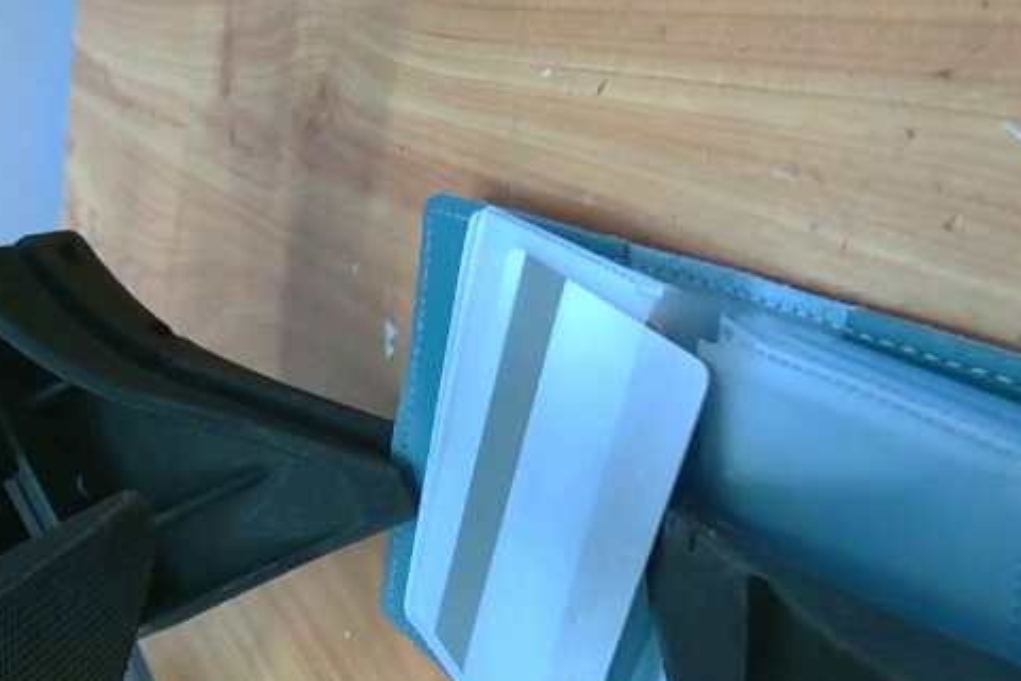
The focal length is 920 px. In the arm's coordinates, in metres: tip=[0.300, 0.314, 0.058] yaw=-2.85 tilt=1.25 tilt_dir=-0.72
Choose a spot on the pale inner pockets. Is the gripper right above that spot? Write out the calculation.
Pale inner pockets: at (926, 488)
Going straight down, the gripper lands at: (528, 513)
Error right in the image ≈ 0.071 m
Error up in the image ≈ 0.006 m
Image right, in the arm's axes = (cos(yaw), sin(yaw)) = (cos(-2.85), sin(-2.85)) = (-0.958, -0.287)
Image up, in the arm's axes = (-sin(yaw), cos(yaw)) = (0.287, -0.958)
Move = error right × image right + error up × image up = 0.071 × (-0.958, -0.287) + 0.006 × (0.287, -0.958) = (-0.066, -0.026) m
New position = tip + move = (0.300, 0.314) + (-0.066, -0.026) = (0.234, 0.288) m
Length of the move = √((-0.066)² + (-0.026)²) = 0.071 m
Lined up (within 0.02 m)? 0.071 ≥ 0.02, so no
